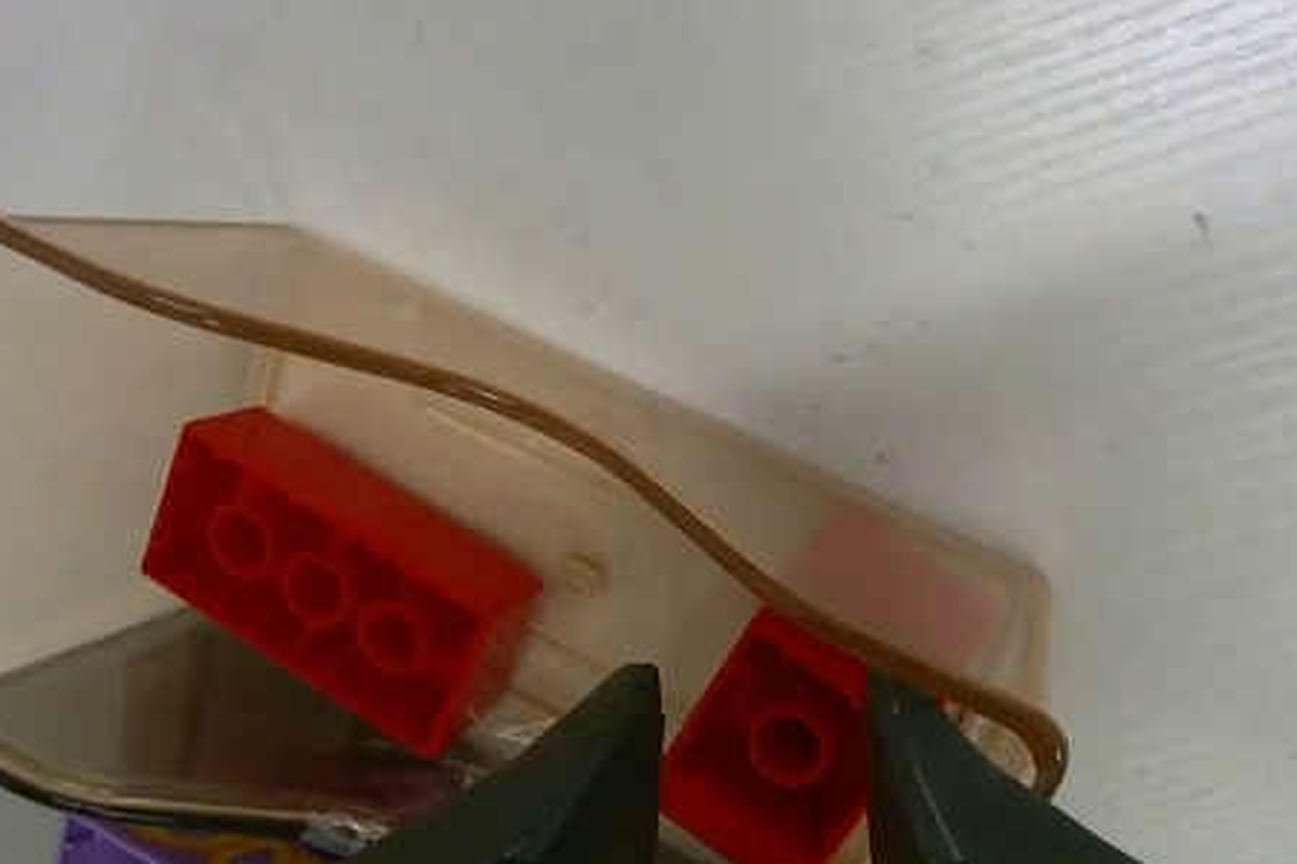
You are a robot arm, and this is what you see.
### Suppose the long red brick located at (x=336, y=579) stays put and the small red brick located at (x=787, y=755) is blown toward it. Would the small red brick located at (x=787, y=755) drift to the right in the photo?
no

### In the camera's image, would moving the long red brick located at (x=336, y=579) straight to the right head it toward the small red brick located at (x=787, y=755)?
yes

